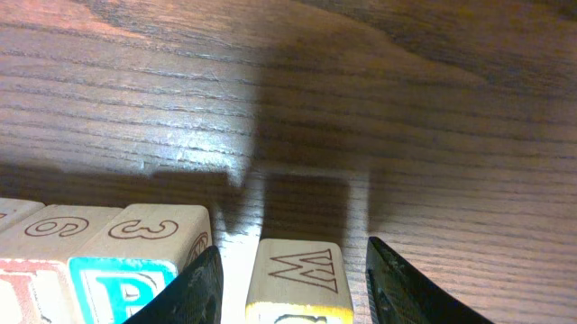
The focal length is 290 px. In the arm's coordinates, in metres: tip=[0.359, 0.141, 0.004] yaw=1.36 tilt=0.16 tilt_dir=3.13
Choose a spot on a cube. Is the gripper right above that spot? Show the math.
Cube: pixel (299, 284)
Where the gripper would land: (284, 267)
Error right in the picture ≈ 0.005 m
Error up in the picture ≈ 0.002 m
Picture right, in the arm's axes = (cos(yaw), sin(yaw)) = (cos(1.36), sin(1.36)) = (0.209, 0.978)
Picture up, in the arm's axes = (-sin(yaw), cos(yaw)) = (-0.978, 0.209)
Move = error right × picture right + error up × picture up = 0.005 × (0.209, 0.978) + 0.002 × (-0.978, 0.209) = (-0.001, 0.005) m
New position = tip + move = (0.359, 0.141) + (-0.001, 0.005) = (0.358, 0.146) m
Length of the move = √((-0.001)² + 0.005²) = 0.005 m
Lined up (within 0.02 m)? 0.005 < 0.02, so yes
